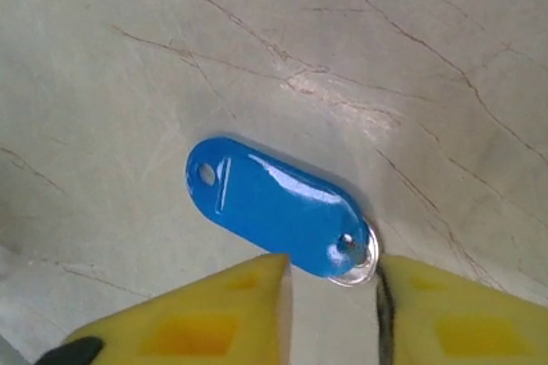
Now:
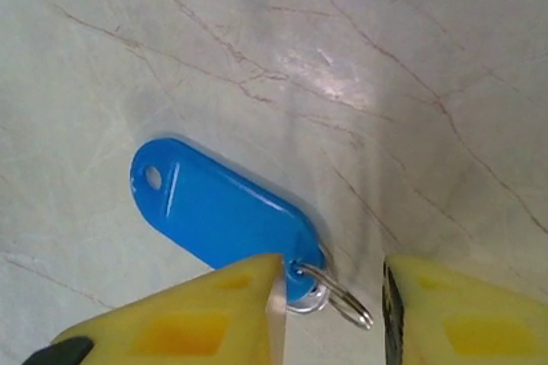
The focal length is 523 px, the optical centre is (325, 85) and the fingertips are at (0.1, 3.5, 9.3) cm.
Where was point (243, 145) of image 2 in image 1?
[290, 135]
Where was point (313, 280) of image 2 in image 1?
[360, 253]
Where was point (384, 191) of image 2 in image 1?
[421, 163]
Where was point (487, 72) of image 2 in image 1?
[505, 47]
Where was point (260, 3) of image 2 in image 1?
[302, 6]
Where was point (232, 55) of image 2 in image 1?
[278, 54]
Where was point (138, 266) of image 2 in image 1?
[195, 260]
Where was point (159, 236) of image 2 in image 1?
[215, 228]
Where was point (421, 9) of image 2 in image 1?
out of view
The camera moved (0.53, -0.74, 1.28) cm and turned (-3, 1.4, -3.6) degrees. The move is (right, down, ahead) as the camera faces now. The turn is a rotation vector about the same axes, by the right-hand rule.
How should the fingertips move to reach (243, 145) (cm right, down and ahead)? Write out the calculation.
Match in image 1: (290, 135)
Lens distortion: small
With the camera's turn undone = (290, 135) rotated by (3, -1.4, 3.6) degrees = (275, 105)
Shift in y = 105 - 145 = -40 px
Pixels from centre = 105 - 85 = 20 px
Depth = (focal length · move down - pixels from centre · move ahead) / shift = (523 · (-0.74) - 20 · 1.28) / (-40) = (-387.02 - 25.6) / (-40) = -412.62 / (-40) = 10.3 cm
Right of the camera = (x - centre x) · depth / focal length = (243 - 325) · 10.3 / 523 = -1.6 cm
Down from the camera = (y - centre y) · depth / focal length = (145 - 85) · 10.3 / 523 = 1.2 cm
From the fingertips = (right, down, depth) - fingertips = (-1.6, 1.2, 10.3) - (0.1, 3.5, 9.3) = (-1.7, -2.3, 1.0) cm
Between the fingers? no
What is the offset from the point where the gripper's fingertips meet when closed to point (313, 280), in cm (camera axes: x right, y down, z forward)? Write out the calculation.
Match in image 1: (360, 253)
Lens distortion: small
With the camera's turn undone = (360, 253) rotated by (3, -1.4, 3.6) degrees = (337, 225)
Shift in y = 225 - 280 = -55 px
Pixels from centre = 225 - 85 = 140 px
Depth = (focal length · move down - pixels from centre · move ahead) / shift = (523 · (-0.74) - 140 · 1.28) / (-55) = (-387.02 - 179.2) / (-55) = -566.22 / (-55) = 10.3 cm
Right of the camera = (x - centre x) · depth / focal length = (313 - 325) · 10.3 / 523 = -0.2 cm
Down from the camera = (y - centre y) · depth / focal length = (280 - 85) · 10.3 / 523 = 3.8 cm
From the fingertips = (right, down, depth) - fingertips = (-0.2, 3.8, 10.3) - (0.1, 3.5, 9.3) = (-0.3, 0.3, 1.0) cm
Between the fingers? maybe
